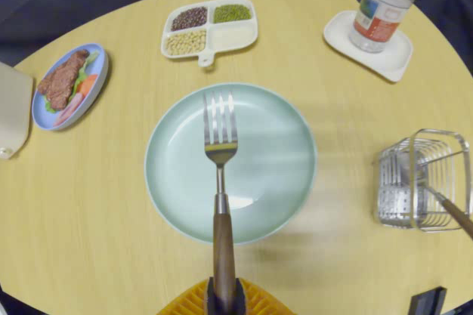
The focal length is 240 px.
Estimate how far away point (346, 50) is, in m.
0.293
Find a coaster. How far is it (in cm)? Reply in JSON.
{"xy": [394, 60], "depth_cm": 27.7}
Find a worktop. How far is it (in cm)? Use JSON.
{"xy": [85, 238], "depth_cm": 30.5}
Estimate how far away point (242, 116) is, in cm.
29.6
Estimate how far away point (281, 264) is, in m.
0.257
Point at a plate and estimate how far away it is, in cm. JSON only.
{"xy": [266, 125], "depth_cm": 28.9}
